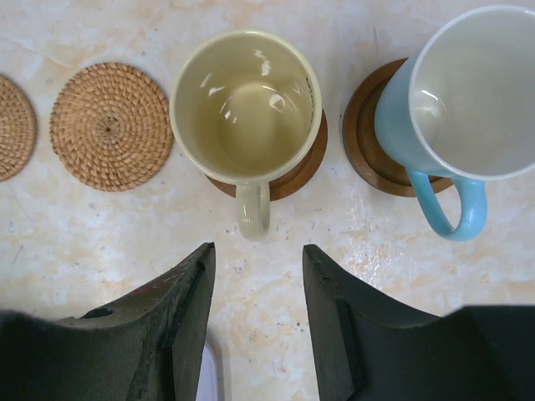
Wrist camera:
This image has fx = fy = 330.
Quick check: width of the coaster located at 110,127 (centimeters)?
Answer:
about 10.7 cm
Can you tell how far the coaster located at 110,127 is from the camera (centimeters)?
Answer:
about 27.4 cm
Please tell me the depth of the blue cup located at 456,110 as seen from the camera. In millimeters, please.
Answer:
about 240 mm
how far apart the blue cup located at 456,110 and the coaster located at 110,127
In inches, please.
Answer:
about 10.8 in
